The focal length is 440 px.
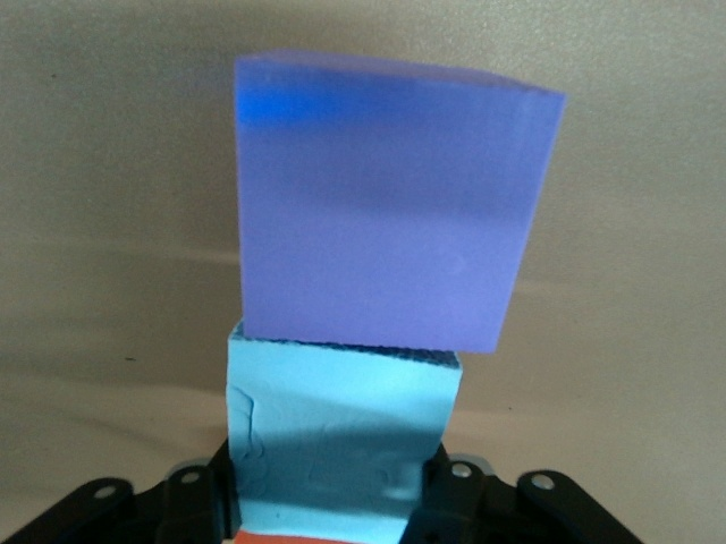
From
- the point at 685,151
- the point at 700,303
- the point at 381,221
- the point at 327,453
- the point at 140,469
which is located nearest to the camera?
the point at 381,221

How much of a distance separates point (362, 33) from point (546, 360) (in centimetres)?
14.9

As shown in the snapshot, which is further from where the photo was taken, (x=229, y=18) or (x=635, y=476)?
(x=635, y=476)

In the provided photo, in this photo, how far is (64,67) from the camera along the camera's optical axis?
0.436 ft

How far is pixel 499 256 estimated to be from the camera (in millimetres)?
92

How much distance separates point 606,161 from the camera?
149mm

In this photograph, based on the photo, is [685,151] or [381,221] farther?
[685,151]

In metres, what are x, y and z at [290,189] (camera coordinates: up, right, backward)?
(0.016, -0.014, -0.084)

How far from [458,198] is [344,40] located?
74 mm

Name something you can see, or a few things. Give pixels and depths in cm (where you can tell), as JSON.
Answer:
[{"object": "purple block", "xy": [386, 205], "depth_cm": 8.6}, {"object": "orange block", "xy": [298, 543]}, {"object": "blue block", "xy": [342, 442], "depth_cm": 11.6}]

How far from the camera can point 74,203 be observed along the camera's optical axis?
0.154 meters

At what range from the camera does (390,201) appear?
86 mm

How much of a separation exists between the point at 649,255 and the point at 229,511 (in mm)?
170

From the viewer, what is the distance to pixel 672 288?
0.571ft

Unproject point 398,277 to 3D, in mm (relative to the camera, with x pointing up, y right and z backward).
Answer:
(-1, 7, -93)

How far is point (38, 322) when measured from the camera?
0.584 feet

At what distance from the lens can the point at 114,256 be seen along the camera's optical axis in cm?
16.4

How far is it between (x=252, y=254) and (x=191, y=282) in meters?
0.090
